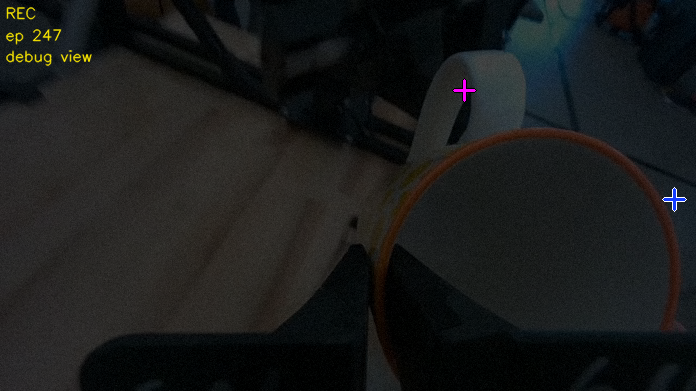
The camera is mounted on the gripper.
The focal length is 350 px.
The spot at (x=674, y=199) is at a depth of 1.96 m.
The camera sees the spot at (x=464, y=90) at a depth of 0.12 m.
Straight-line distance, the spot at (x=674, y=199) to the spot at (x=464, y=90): 2.59 m.
